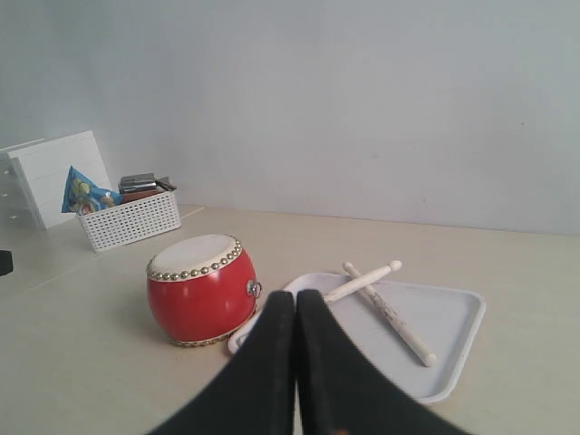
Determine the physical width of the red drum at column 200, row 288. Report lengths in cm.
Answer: about 13.4 centimeters
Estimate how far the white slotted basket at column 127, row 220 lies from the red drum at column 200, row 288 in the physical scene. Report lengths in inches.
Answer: about 20.3 inches
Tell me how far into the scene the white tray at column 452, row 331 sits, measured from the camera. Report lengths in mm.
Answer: about 476 millimeters
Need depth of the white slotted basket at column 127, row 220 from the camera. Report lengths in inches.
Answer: about 38.3 inches
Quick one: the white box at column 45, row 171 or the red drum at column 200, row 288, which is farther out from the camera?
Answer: the white box
